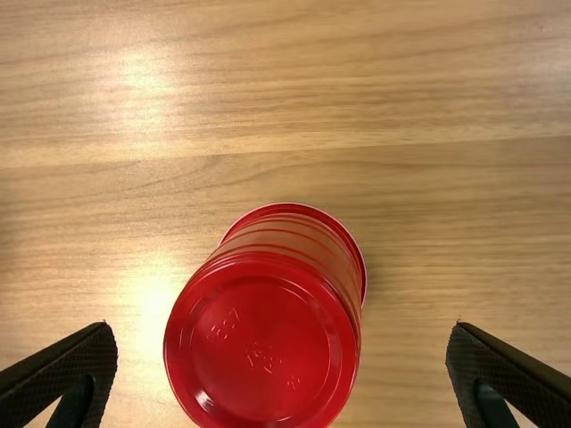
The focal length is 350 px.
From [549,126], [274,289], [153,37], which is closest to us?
[274,289]

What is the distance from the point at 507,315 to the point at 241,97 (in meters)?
0.211

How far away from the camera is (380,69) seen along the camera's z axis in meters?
0.210

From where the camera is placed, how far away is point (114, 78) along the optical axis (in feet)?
0.746

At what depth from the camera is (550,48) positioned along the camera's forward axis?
0.654 feet

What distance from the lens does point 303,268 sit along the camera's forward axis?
10.6 centimetres

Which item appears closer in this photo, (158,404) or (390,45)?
(390,45)

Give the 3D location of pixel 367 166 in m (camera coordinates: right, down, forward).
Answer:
(0.054, -0.030, 0.213)

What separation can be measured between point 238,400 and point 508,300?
0.180 m

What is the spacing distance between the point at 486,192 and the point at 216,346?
0.182m

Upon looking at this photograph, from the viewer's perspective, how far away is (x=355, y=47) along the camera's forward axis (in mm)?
211

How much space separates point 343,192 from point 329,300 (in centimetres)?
12.1

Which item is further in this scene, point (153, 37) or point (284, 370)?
point (153, 37)

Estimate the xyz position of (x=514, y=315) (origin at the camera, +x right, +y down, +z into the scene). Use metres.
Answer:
(0.142, 0.060, 0.207)

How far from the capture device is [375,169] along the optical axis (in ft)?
0.696

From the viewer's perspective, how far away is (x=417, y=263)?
0.212 m

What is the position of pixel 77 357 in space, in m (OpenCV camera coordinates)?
(-0.046, 0.032, 0.078)

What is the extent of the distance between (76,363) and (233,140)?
0.541 feet

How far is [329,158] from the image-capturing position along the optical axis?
215 millimetres

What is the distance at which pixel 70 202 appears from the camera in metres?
0.234

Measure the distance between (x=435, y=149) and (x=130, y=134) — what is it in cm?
19.4

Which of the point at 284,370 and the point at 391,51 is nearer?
the point at 284,370

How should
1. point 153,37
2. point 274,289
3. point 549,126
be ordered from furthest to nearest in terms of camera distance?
point 153,37 → point 549,126 → point 274,289
